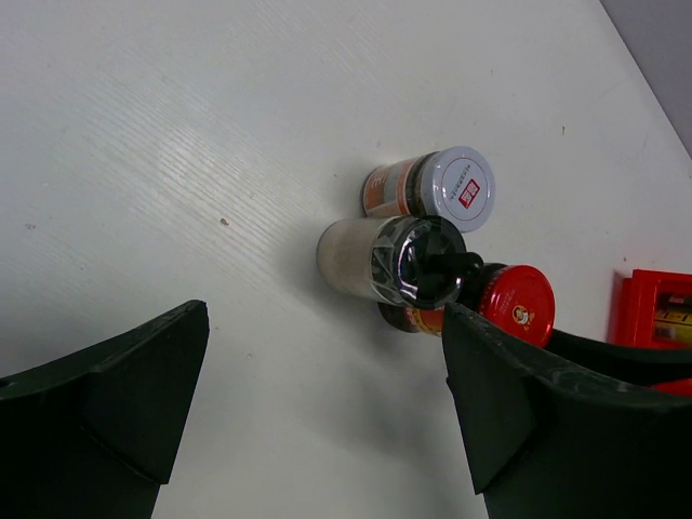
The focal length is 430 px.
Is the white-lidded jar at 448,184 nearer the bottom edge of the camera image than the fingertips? no
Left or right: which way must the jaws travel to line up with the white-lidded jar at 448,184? right
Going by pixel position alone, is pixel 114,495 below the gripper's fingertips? yes
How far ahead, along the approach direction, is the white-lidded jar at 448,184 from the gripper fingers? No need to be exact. 6 in
